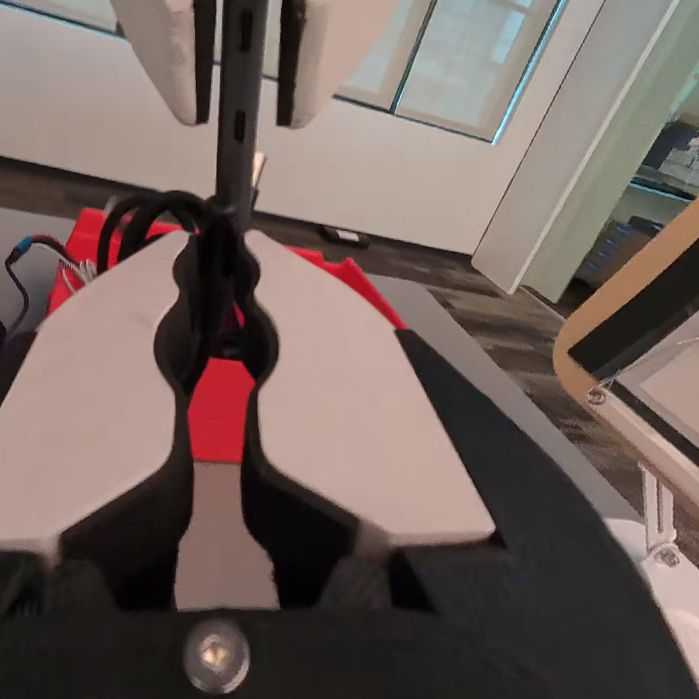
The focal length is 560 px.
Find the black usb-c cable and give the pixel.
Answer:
[211, 280]

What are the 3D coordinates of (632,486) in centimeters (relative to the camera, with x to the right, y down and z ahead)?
(89.1, 41.4, 219.8)

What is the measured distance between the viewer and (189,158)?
273.8cm

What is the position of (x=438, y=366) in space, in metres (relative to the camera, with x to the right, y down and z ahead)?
(0.013, 0.001, 0.094)

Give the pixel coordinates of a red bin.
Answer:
[358, 280]

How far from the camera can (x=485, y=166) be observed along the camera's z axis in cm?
349.6

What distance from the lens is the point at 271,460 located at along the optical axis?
7.5cm

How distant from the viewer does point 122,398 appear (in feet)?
0.258

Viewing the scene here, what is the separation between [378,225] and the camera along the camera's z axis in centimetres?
344.2

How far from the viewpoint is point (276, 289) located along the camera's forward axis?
4.10 inches

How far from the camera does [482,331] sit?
115.32 inches

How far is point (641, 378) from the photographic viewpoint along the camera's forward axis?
433 millimetres
